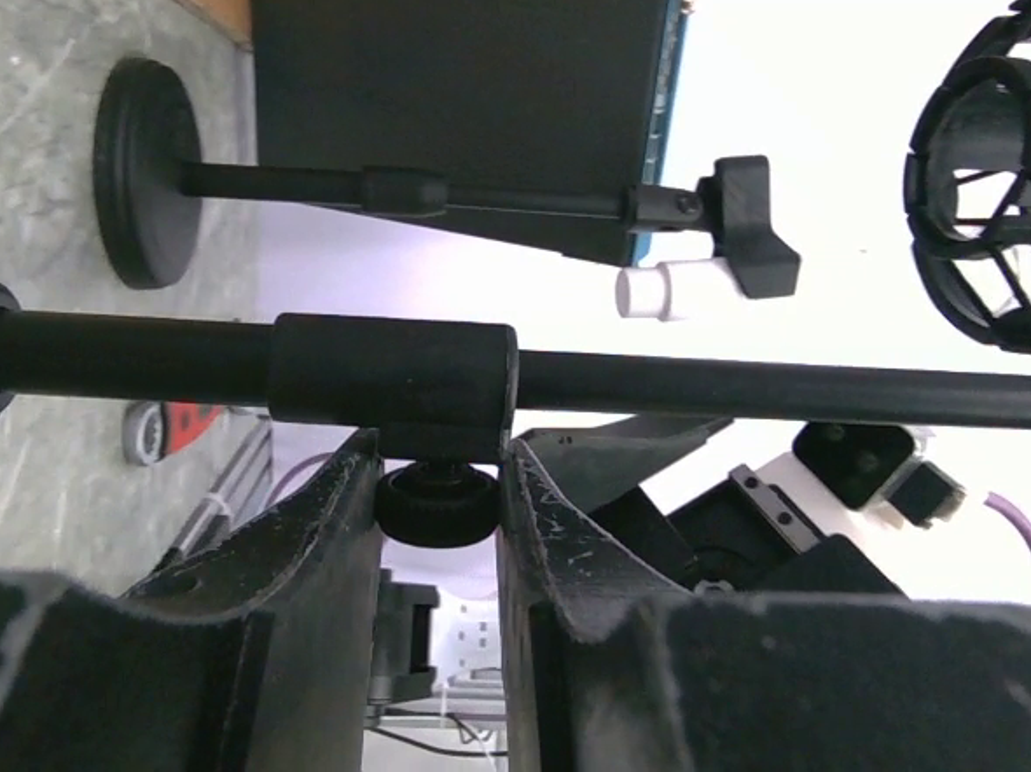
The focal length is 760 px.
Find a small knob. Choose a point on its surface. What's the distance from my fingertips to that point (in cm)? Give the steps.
Where the fingertips would meet: pixel (442, 446), depth ≈ 14.9 cm
Small knob: pixel (439, 507), depth ≈ 12.6 cm
Forward = object depth - fingertip depth = 12.6 - 14.9 = -2.3 cm
Right of the fingertips ≈ 0.0 cm
Down from the fingertips ≈ 0.8 cm
Straight-line distance = √(forward² + right² + down²) = √((-2.3)² + 0.0² + 0.8²) = 2.4 cm
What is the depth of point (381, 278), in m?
0.699
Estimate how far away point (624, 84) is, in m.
0.422
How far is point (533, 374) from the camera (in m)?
0.134
